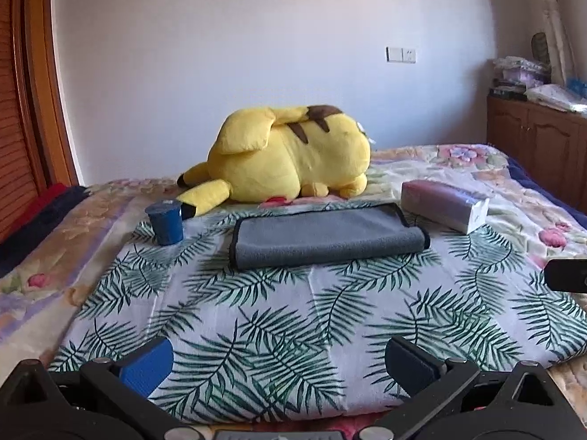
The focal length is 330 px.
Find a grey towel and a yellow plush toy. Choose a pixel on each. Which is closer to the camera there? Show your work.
Grey towel: at (321, 237), depth ≈ 48.0 cm
Yellow plush toy: at (309, 151), depth ≈ 67.9 cm
Comparison: 48.0 < 67.9
Closer to the camera: grey towel
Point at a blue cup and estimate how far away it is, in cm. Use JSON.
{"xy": [166, 219], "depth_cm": 50.0}
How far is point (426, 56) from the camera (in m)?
1.35
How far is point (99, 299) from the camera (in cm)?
39.7
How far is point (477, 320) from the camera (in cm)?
30.4
